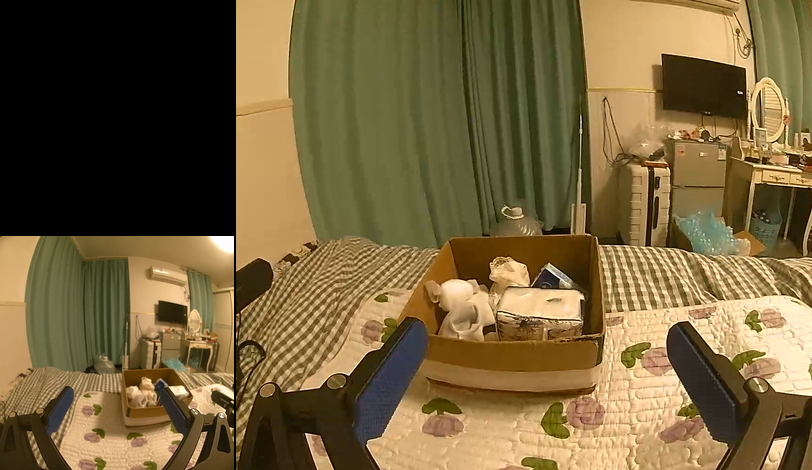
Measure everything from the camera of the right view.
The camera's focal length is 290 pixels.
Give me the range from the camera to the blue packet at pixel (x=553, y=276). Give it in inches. Roughly 15.2 inches
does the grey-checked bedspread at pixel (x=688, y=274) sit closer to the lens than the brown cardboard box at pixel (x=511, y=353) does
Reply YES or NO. NO
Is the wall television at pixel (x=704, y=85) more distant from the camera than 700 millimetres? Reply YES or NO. YES
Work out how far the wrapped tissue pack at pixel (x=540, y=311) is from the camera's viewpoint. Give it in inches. Roughly 10.4 inches
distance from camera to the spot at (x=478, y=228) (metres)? Roughly 2.329 metres
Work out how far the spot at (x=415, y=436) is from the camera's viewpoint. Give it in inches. Roughly 10.1 inches
